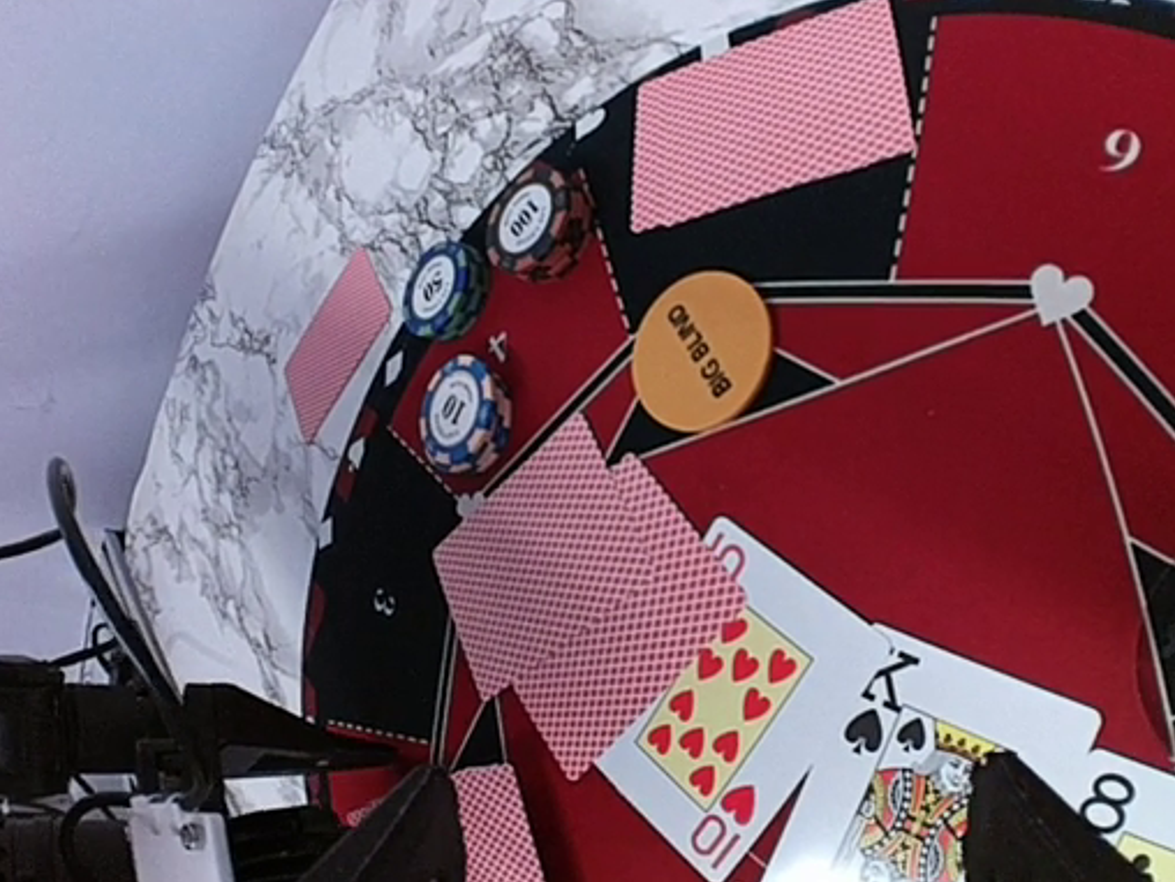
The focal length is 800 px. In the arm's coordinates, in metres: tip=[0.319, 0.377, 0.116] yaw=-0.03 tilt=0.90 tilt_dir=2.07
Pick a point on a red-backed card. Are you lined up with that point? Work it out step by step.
Red-backed card: at (544, 559)
Where the gripper would land, going straight down: (941, 720)
Error right in the picture ≈ -0.130 m
Error up in the picture ≈ 0.048 m
Picture right, in the arm's axes = (cos(yaw), sin(yaw)) = (cos(-0.03), sin(-0.03)) = (1.000, -0.030)
Picture up, in the arm's axes = (-sin(yaw), cos(yaw)) = (0.030, 1.000)
Move = error right × picture right + error up × picture up = -0.130 × (1.000, -0.030) + 0.048 × (0.030, 1.000) = (-0.129, 0.052) m
Target = tip + move = (0.319, 0.377) + (-0.129, 0.052) = (0.190, 0.429) m
Distance to move = √((-0.129)² + 0.052²) = 0.139 m
Lined up (within 0.02 m)? 0.139 ≥ 0.02, so no
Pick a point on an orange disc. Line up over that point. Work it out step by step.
Orange disc: at (704, 346)
Where the gripper would land, going straight down: (941, 720)
Error right in the picture ≈ -0.063 m
Error up in the picture ≈ 0.107 m
Picture right, in the arm's axes = (cos(yaw), sin(yaw)) = (cos(-0.03), sin(-0.03)) = (1.000, -0.030)
Picture up, in the arm's axes = (-sin(yaw), cos(yaw)) = (0.030, 1.000)
Move = error right × picture right + error up × picture up = -0.063 × (1.000, -0.030) + 0.107 × (0.030, 1.000) = (-0.060, 0.109) m
Target = tip + move = (0.319, 0.377) + (-0.060, 0.109) = (0.259, 0.486) m
Distance to move = √((-0.060)² + 0.109²) = 0.124 m
Lined up before moving (within 0.02 m)? 0.124 ≥ 0.02, so no
